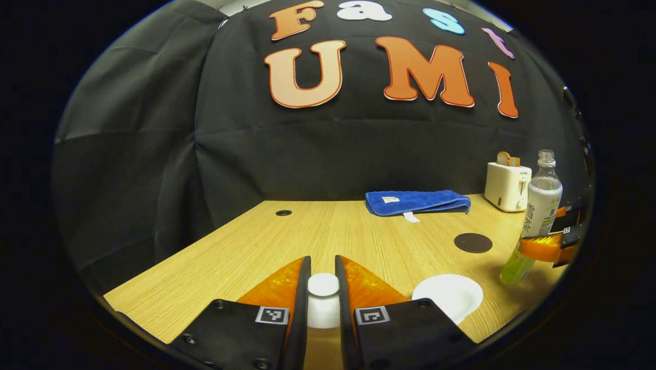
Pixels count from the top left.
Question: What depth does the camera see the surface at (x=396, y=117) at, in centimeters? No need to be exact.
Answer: Approximately 57 cm.

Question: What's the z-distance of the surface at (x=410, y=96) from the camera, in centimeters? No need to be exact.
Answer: Approximately 53 cm.

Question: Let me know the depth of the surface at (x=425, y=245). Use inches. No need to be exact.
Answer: Approximately 13 in.

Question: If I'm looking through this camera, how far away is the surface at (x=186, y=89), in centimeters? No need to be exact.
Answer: Approximately 46 cm.

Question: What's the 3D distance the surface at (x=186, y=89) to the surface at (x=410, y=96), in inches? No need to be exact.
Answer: Approximately 34 in.

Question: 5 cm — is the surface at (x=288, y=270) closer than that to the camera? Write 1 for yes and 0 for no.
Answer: 0

